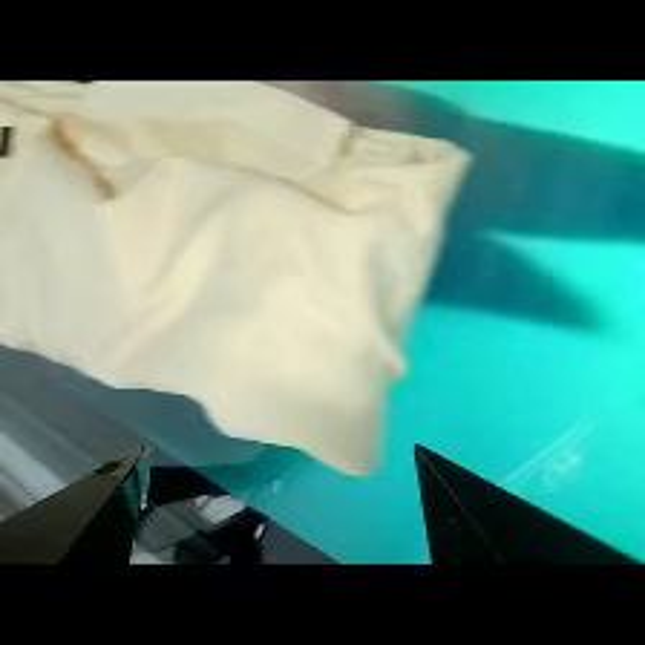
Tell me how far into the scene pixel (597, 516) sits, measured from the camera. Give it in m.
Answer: Pixel (597, 516) sits about 0.228 m away.
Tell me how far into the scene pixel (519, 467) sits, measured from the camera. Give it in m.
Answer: Pixel (519, 467) sits about 0.244 m away.
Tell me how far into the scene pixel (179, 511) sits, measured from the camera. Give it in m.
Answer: Pixel (179, 511) sits about 0.422 m away.
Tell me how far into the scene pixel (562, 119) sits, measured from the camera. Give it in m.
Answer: Pixel (562, 119) sits about 0.209 m away.
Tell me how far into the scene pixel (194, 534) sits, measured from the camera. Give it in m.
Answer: Pixel (194, 534) sits about 0.416 m away.
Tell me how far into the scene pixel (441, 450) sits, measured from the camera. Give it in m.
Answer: Pixel (441, 450) sits about 0.267 m away.
